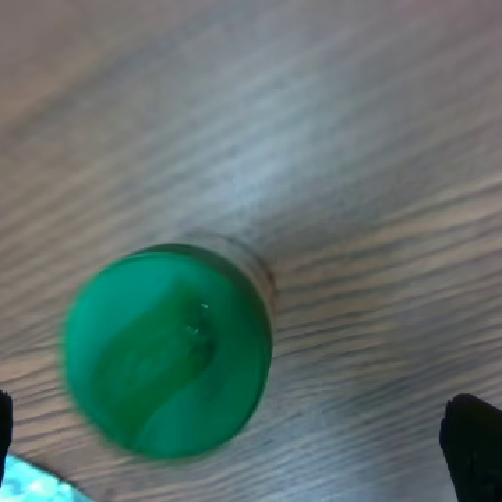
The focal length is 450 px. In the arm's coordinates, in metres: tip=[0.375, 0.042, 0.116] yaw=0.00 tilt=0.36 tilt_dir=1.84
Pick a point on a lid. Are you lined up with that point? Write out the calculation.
Lid: pixel (166, 347)
Where the gripper would land: (241, 361)
Offset right in the image ≈ -0.021 m
Offset up in the image ≈ 0.004 m
Image right, in the arm's axes = (cos(yaw), sin(yaw)) = (cos(0.00), sin(0.00)) = (1.000, 0.000)
Image up, in the arm's axes = (-sin(yaw), cos(yaw)) = (0.000, 1.000)
Move = offset right × image right + offset up × image up = -0.021 × (1.000, 0.000) + 0.004 × (0.000, 1.000) = (-0.021, 0.004) m
Goal = tip + move = (0.375, 0.042) + (-0.021, 0.004) = (0.354, 0.046) m
Length of the move = √((-0.021)² + 0.004²) = 0.021 m
Lined up (within 0.02 m)? 0.021 ≥ 0.02, so no
